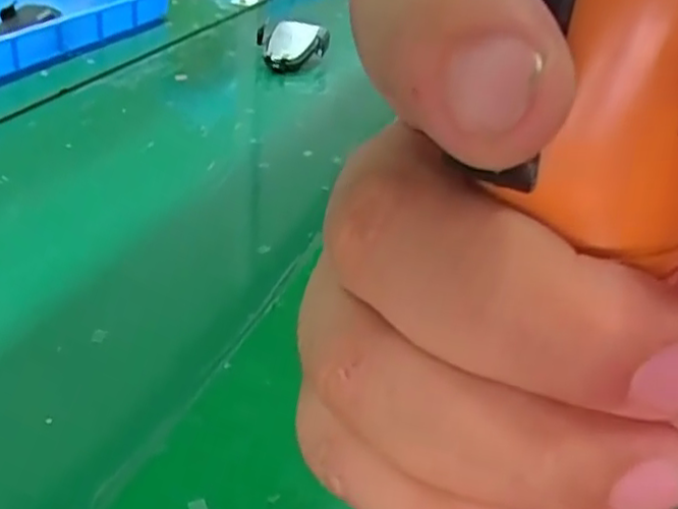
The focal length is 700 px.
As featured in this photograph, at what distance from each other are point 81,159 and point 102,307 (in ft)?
0.790

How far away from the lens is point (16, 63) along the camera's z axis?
788mm

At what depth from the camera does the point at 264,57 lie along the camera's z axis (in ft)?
2.948

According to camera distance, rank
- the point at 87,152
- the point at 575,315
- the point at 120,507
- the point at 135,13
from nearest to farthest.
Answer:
the point at 575,315 < the point at 120,507 < the point at 87,152 < the point at 135,13

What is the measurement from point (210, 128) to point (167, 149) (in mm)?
60

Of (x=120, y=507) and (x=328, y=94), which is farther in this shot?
(x=328, y=94)

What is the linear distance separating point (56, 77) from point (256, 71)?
0.247 metres

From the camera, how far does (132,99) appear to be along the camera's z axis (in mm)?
783

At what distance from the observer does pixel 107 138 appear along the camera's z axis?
27.51 inches

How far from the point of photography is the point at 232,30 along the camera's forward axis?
1.022 metres

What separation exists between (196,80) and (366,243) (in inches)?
31.13

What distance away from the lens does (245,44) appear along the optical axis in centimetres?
94.6

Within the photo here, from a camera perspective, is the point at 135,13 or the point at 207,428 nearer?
the point at 207,428

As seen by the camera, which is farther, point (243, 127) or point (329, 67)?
point (329, 67)

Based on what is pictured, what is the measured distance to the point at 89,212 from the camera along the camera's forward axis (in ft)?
1.922

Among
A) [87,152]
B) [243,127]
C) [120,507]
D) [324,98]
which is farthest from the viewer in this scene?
[324,98]

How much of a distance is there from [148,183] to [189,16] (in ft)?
1.729

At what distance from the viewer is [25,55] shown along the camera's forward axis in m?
0.795

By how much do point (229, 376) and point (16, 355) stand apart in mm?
139

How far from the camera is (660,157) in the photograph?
97 mm

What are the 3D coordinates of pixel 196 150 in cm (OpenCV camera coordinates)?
(-14.4, -10.5, 69.7)

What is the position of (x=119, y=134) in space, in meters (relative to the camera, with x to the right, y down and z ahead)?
(-0.228, -0.124, 0.710)

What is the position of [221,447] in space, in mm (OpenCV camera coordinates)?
(-64, 105, 374)
